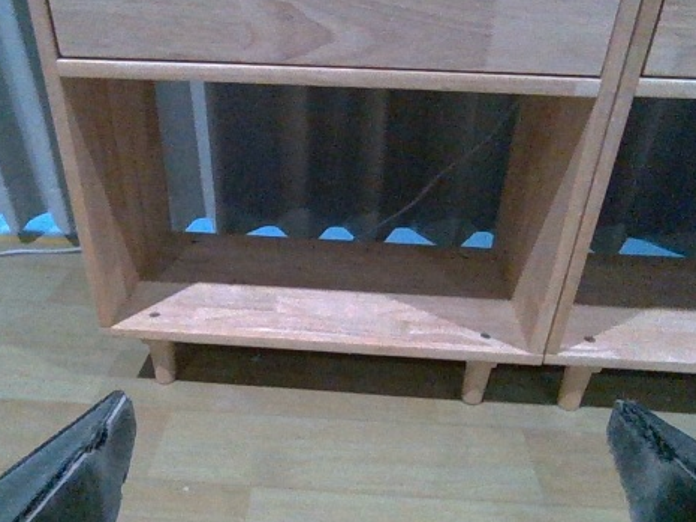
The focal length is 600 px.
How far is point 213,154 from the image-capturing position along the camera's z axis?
93.3 centimetres

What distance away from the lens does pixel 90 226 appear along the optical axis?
2.302ft

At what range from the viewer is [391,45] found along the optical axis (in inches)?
23.09

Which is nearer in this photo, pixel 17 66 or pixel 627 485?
pixel 627 485

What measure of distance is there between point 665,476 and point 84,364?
0.926 meters

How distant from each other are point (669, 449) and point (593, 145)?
603mm

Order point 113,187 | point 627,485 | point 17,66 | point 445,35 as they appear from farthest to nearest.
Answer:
1. point 17,66
2. point 113,187
3. point 445,35
4. point 627,485

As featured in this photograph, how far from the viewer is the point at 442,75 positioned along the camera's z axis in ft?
1.948

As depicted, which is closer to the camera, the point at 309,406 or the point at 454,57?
the point at 454,57

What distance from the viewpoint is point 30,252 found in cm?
111.7

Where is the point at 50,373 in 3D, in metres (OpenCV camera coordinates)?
(-0.448, 0.168, 0.866)

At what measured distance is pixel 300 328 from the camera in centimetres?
79.2

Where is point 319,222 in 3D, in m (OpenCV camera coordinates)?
(-0.047, -0.063, 0.985)

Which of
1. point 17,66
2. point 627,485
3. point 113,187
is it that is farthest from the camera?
point 17,66

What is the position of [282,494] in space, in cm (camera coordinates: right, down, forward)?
(-8.1, 28.9, 72.1)

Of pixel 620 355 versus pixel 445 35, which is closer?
pixel 445 35

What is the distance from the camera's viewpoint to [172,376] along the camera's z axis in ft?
2.872

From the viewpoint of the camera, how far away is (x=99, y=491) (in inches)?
3.32

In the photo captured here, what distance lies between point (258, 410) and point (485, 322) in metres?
0.340

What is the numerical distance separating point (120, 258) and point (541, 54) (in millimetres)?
559

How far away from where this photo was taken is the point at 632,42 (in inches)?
23.05

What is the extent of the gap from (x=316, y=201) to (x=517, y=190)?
313mm

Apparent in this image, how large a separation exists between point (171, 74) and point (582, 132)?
0.424 m
